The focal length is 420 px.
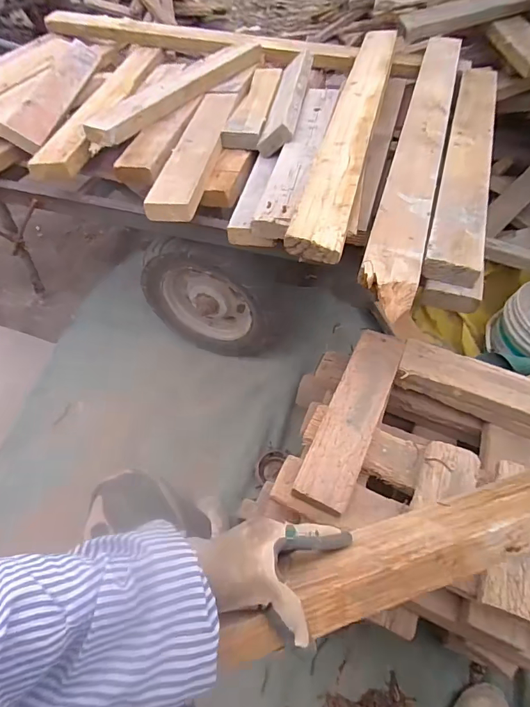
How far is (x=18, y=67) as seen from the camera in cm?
125.2

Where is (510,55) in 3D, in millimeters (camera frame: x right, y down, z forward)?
(667, -809, 1139)

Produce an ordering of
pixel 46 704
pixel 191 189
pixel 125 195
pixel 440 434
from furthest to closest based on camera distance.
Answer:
pixel 125 195 > pixel 440 434 > pixel 191 189 > pixel 46 704

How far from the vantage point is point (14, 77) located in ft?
3.926

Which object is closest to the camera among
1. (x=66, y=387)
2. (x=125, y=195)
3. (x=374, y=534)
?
(x=374, y=534)

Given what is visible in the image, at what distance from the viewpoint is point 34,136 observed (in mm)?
988

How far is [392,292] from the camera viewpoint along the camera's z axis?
63.6 centimetres

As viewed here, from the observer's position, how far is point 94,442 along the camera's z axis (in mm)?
1151

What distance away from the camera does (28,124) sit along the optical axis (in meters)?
0.998

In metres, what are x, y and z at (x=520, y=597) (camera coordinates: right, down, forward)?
(0.353, 0.338, 0.580)

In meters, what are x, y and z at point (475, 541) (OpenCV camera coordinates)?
(0.209, 0.187, 0.418)

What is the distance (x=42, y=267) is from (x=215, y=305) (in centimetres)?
77.6

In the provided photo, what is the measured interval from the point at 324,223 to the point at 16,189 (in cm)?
85.2

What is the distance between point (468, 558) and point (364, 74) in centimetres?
105.0

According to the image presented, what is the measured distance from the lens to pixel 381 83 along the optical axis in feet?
3.210

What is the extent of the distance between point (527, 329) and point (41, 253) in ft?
5.168

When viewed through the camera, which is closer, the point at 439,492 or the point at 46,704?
the point at 46,704

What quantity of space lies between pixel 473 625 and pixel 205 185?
2.970ft

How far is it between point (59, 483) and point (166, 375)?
15.61 inches

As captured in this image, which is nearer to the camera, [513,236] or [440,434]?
[440,434]

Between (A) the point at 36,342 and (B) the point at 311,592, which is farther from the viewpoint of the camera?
(A) the point at 36,342

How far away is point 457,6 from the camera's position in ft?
3.834

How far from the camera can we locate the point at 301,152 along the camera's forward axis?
2.860 feet
